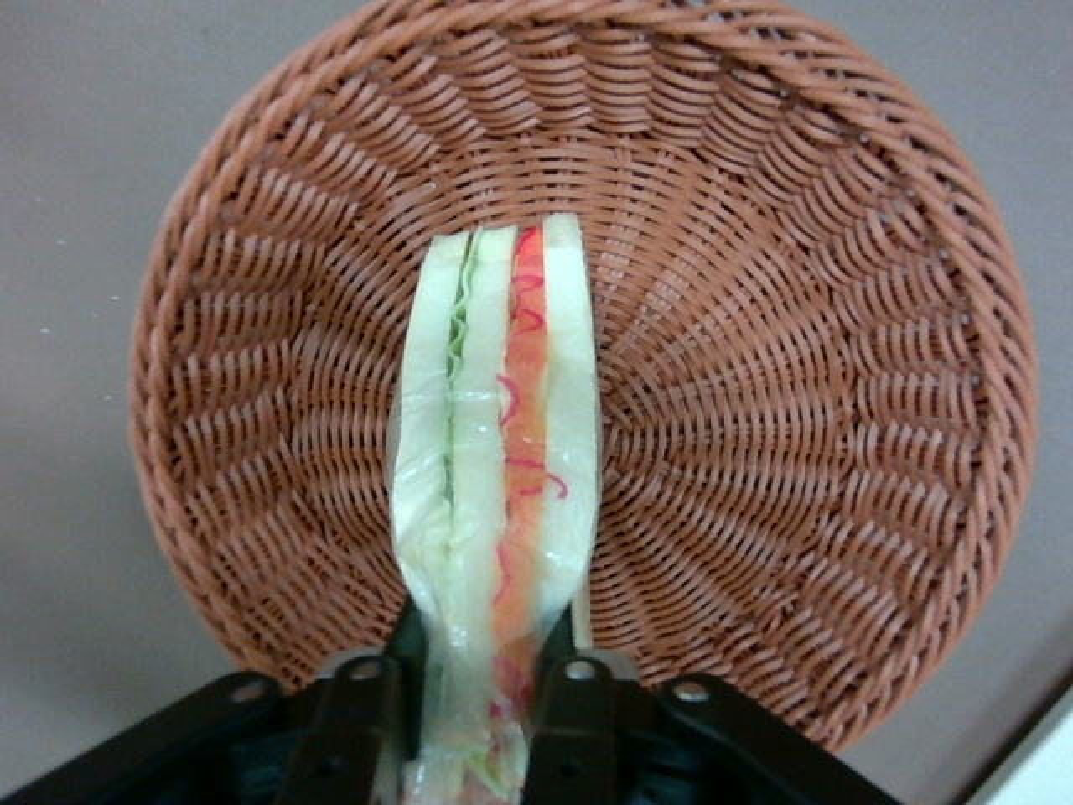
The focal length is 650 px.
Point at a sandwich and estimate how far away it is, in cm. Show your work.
Location: (498, 505)
Edges: (391, 508), (597, 508)
Apparent size = 597 - 391 = 206 px
True size ≈ 4.7 cm
Depth = focal length × true size / apparent size = 650 × 4.7 / 206 = 14.8 cm
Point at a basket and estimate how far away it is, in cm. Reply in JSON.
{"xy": [805, 371], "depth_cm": 24.0}
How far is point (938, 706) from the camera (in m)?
0.29
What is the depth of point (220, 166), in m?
0.20
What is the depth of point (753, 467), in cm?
24.7
